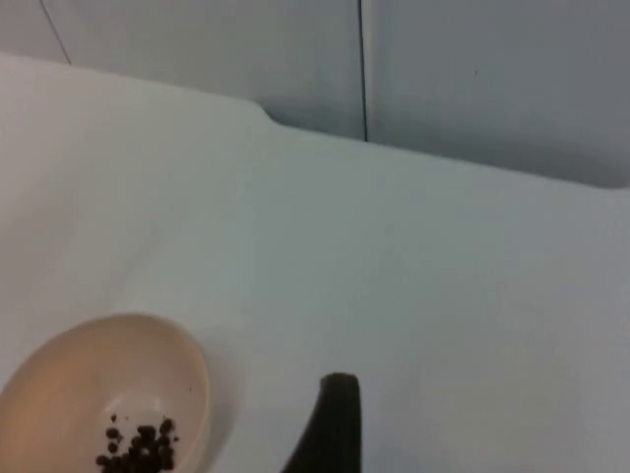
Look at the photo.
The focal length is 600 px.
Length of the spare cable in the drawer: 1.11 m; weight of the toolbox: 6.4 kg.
Input: Compare the depth of pixel (204, 301) and pixel (367, 151); which is closer to the camera?
Output: pixel (204, 301)
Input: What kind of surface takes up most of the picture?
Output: A plain, pale white surface
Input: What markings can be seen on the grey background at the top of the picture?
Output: Thin dark lines run down it, like seams between panels.
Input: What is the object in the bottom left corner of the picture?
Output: It is a light pinkish-beige bowl with small dark pieces in it.
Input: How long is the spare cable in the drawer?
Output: 1.11 m
Input: Camera distance of the bowl at pixel (103, 395)? I need it in mm.
Output: 456
